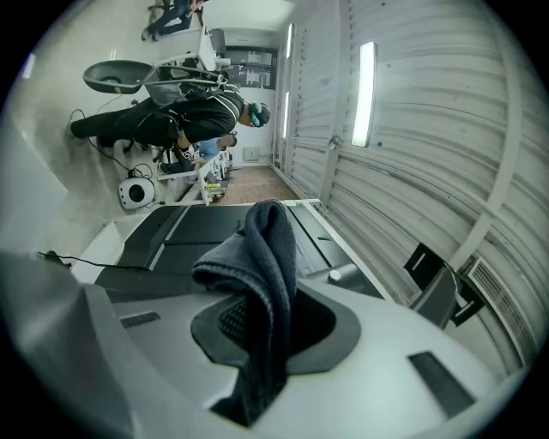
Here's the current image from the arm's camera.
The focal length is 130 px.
Operator: Check which of the spot at (198, 231) and the cloth at (265, 249) is farther from the camera. Reply in plain English.
Robot: The spot at (198, 231) is deeper.
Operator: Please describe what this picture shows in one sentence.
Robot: A wrist-mounted camera with a fisheye view shows a gripper holding a dark cloth in front of a white-framed surface with black panels, with people and an office chair in the room behind.
Operator: Along the viewing direction, how far away is the surface at (213, 246)? Reply in plain English.
Robot: About 32.1 cm.
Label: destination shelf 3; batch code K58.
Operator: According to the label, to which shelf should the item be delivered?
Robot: The item should be delivered to shelf 3.
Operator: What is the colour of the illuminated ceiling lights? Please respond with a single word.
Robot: White
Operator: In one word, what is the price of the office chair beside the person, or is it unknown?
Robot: Unknown
